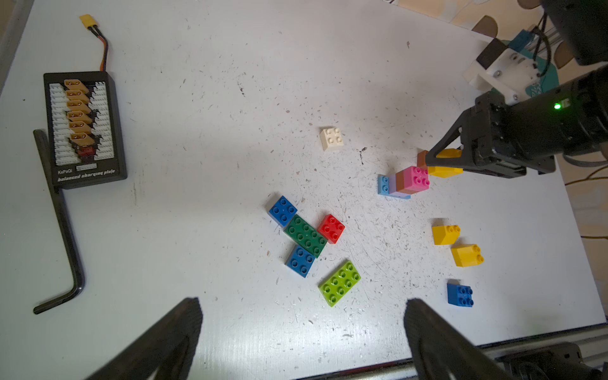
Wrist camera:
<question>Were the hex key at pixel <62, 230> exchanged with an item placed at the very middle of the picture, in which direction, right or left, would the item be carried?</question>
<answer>left</answer>
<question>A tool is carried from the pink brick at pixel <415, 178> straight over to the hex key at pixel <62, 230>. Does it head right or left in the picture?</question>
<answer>left</answer>
